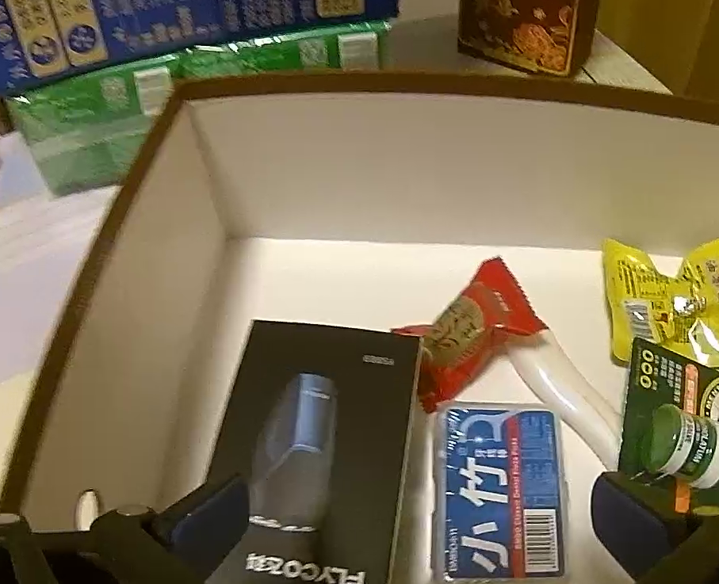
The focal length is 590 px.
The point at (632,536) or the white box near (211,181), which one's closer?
the point at (632,536)
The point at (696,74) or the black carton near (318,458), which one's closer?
the black carton near (318,458)
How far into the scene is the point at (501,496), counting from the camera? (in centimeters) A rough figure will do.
23cm
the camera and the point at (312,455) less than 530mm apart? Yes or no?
yes
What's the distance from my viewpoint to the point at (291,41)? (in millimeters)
351mm
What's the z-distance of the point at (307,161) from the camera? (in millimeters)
309mm
